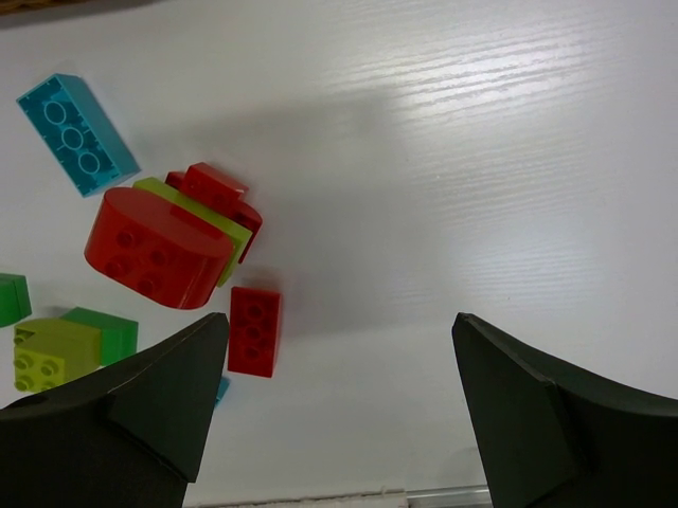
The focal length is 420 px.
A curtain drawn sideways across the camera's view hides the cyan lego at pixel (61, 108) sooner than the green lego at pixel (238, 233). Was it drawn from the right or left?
left

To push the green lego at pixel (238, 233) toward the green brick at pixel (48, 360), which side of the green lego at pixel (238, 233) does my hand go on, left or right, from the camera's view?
right

